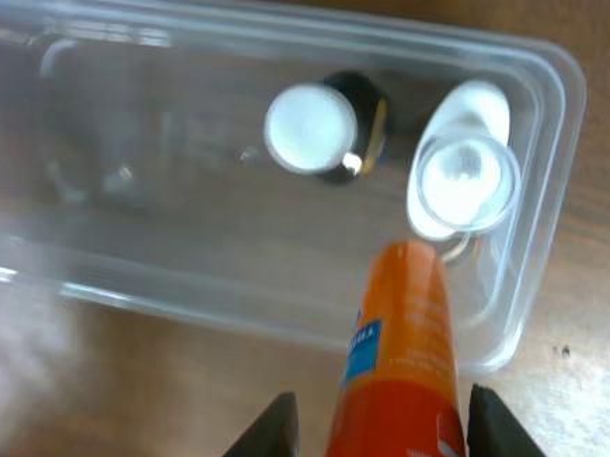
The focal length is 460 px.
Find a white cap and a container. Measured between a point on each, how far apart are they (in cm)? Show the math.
White cap: at (310, 117), depth: about 15.9 cm
Container: at (111, 196), depth: about 31.1 cm
Offset across the image: about 15.5 cm
Depth offset = 31.1 - 15.9 = 15.2 cm
Straight-line distance = sqrt(offset across the image^2 + depth offset^2) = sqrt(15.5^2 + 15.2^2) = 21.7 cm
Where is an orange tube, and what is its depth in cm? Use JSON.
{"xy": [394, 454], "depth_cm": 7.4}
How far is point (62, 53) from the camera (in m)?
0.287
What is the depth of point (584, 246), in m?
0.272
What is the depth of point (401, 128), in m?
0.269
